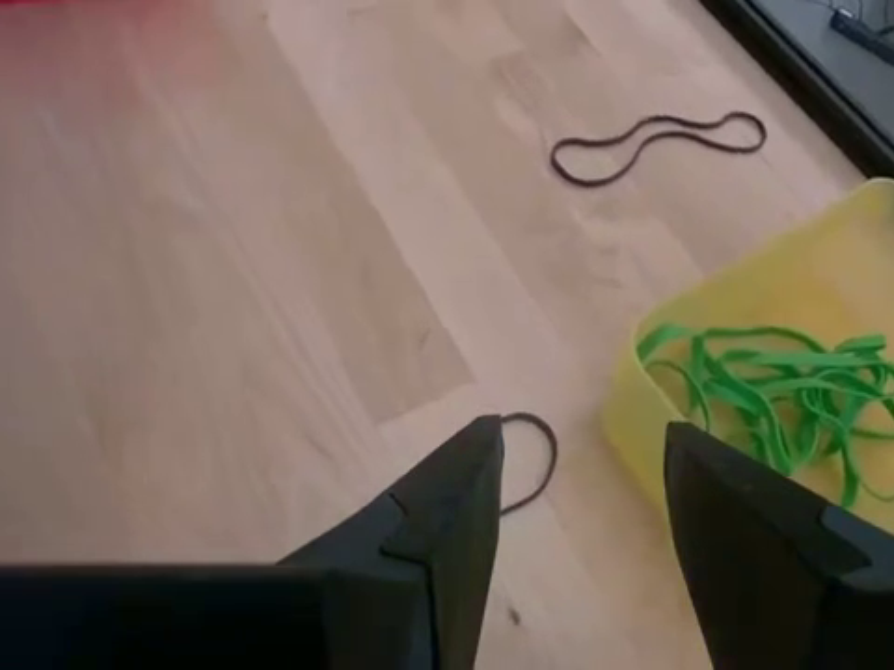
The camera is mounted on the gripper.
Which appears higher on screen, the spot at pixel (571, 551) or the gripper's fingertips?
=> the gripper's fingertips
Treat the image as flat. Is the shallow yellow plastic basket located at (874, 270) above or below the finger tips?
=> above
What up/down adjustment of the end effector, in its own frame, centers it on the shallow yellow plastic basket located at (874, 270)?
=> 23 mm down
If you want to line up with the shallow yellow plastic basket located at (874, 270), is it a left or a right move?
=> right
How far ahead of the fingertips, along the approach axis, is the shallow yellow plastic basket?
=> 220 mm
